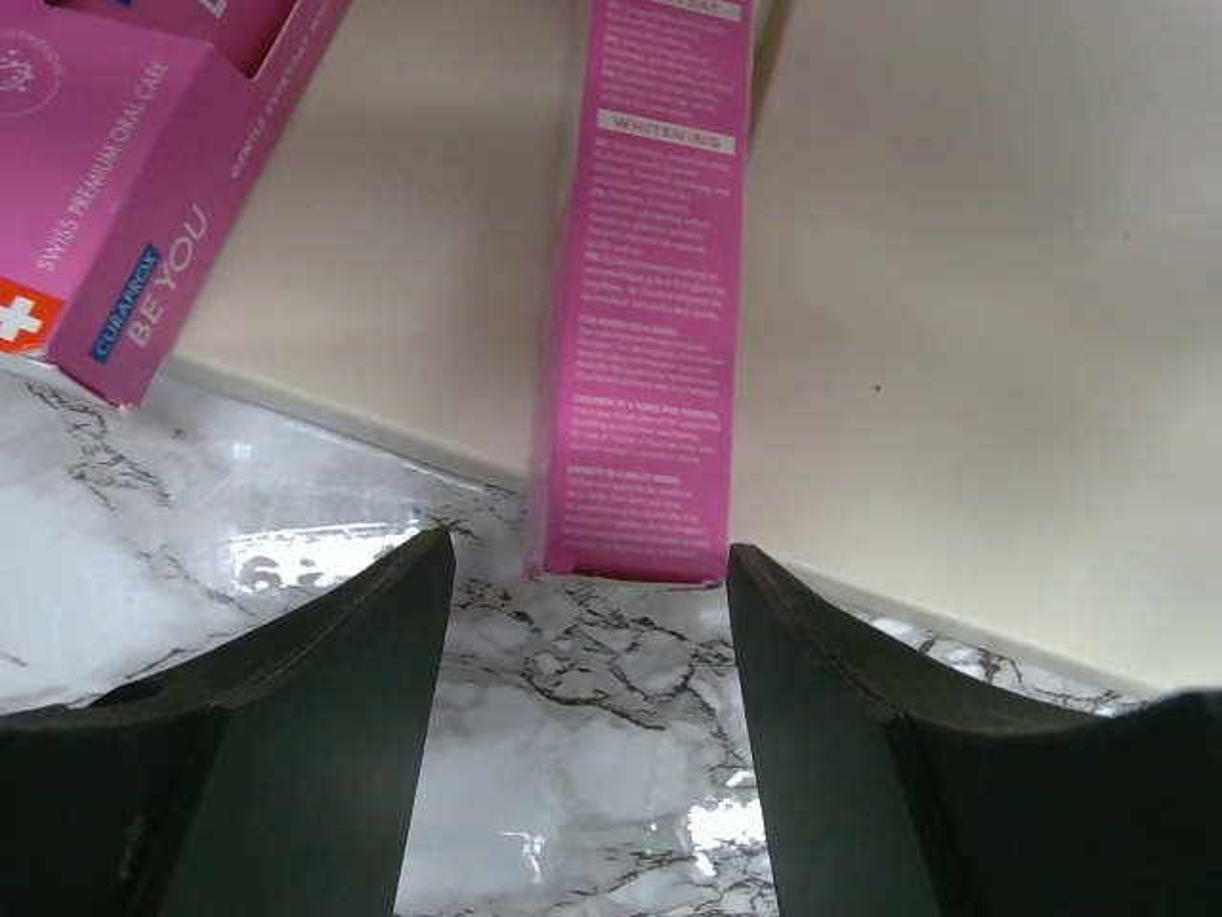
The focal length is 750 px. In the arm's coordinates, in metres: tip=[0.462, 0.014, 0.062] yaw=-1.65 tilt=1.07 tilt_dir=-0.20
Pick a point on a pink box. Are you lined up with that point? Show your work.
Pink box: pixel (631, 472)
Spot straight below the gripper: (584, 561)
Gap right in the image ≈ 0.004 m
Gap up in the image ≈ 0.013 m
Image right, in the arm's axes = (cos(yaw), sin(yaw)) = (cos(-1.65), sin(-1.65)) = (-0.079, -0.997)
Image up, in the arm's axes = (-sin(yaw), cos(yaw)) = (0.997, -0.079)
Move = gap right · image right + gap up · image up = 0.004 · (-0.079, -0.997) + 0.013 · (0.997, -0.079) = (0.013, -0.005) m
Target = tip + move = (0.462, 0.014) + (0.013, -0.005) = (0.475, 0.009) m
Distance to move = √(0.013² + (-0.005)²) = 0.014 m
Lined up (within 0.02 m)? 0.014 < 0.02, so yes
